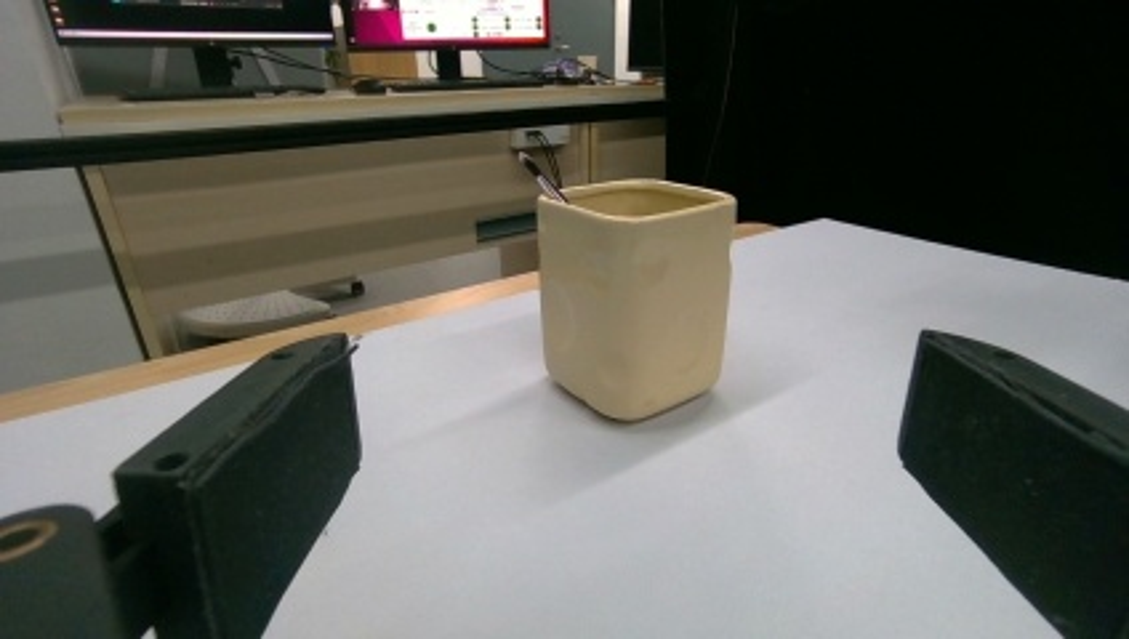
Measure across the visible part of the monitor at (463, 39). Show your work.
Physical size ≈ 58.9 cm
Edges: (347, 39), (549, 39)
Apparent size = 549 - 347 = 202 px
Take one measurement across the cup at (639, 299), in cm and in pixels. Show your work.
Physical size ≈ 9.7 cm
Edges: (541, 299), (728, 299)
Apparent size = 728 - 541 = 187 px
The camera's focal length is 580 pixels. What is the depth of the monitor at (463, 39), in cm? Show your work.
Distance = focal length × physical size / apparent size = 580 × 58.9 / 202 = 169.1 cm
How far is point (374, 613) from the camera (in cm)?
19.9
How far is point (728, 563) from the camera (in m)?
0.21
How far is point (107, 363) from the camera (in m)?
1.18
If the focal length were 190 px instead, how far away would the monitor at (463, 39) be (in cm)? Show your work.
Distance = focal length × physical size / apparent size = 190 × 58.9 / 202 = 55.4 cm
